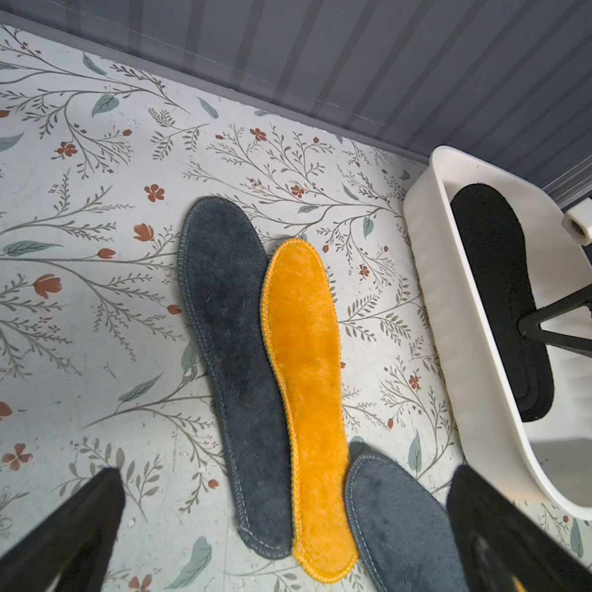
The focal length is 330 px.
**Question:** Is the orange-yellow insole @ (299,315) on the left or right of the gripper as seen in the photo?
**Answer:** right

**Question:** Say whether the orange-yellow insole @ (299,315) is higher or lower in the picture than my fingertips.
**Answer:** higher

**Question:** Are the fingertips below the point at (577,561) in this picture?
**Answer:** no

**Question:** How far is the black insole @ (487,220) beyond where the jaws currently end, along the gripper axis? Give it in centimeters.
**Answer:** 34.9 centimeters

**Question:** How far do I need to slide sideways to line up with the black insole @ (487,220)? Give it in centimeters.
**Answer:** 25.4 centimeters to the right

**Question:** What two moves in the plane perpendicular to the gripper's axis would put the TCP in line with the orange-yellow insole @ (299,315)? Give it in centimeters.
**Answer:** 1.3 centimeters to the right, then 5.2 centimeters down

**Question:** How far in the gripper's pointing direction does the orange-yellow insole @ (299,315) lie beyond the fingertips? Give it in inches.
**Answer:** 7.1 inches

